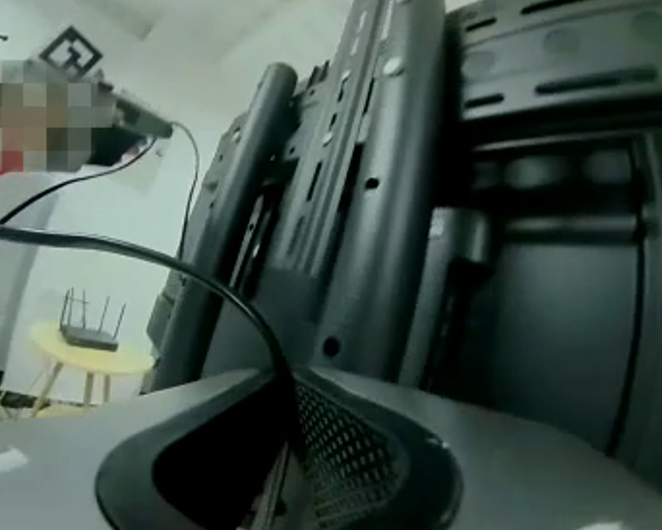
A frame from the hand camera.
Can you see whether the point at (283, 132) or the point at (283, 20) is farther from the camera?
The point at (283, 20)
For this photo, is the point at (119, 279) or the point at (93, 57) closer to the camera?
The point at (93, 57)
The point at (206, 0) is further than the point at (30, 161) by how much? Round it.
1.2 m
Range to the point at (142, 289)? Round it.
1.7 m
